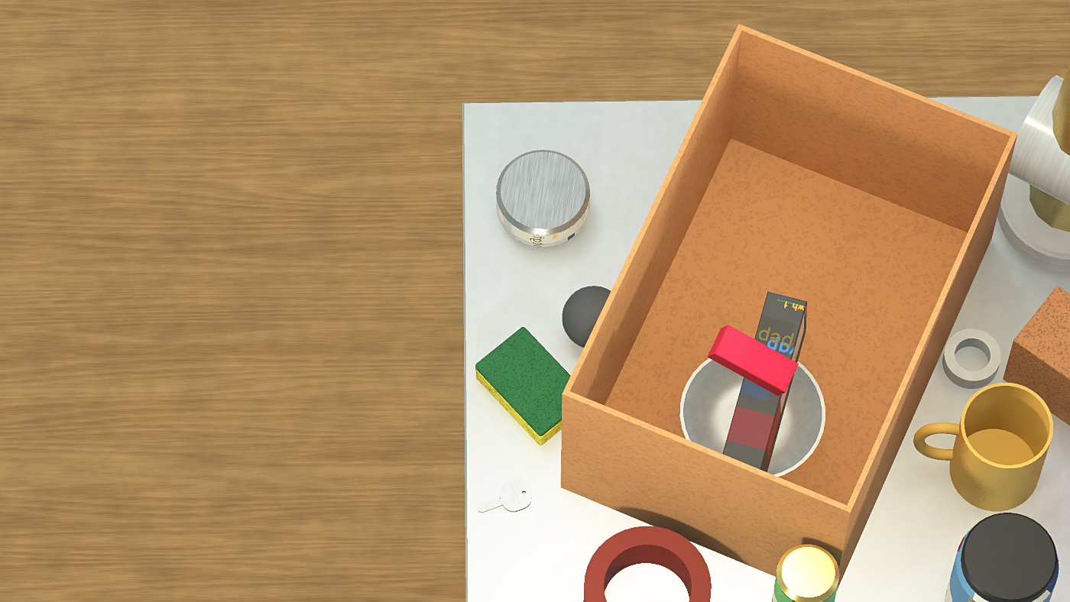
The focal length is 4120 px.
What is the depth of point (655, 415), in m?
3.669
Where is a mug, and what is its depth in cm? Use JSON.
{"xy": [995, 446], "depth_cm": 365.6}
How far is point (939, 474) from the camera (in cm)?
365.0
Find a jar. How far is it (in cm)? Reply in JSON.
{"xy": [1004, 562], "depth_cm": 348.2}
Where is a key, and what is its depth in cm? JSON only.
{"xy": [510, 498], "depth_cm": 363.7}
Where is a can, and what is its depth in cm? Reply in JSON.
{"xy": [543, 198], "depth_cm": 371.8}
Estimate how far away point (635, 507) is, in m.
3.608
